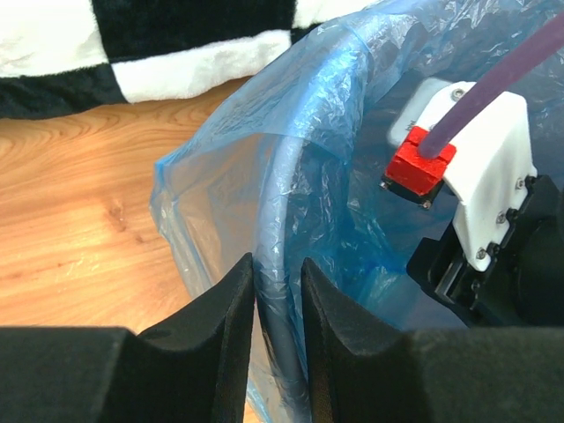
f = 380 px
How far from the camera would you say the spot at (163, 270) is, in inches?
14.8 in
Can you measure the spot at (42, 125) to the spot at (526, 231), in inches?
16.2 in
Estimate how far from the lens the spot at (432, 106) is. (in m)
0.153 m
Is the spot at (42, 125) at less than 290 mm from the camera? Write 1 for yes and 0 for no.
0
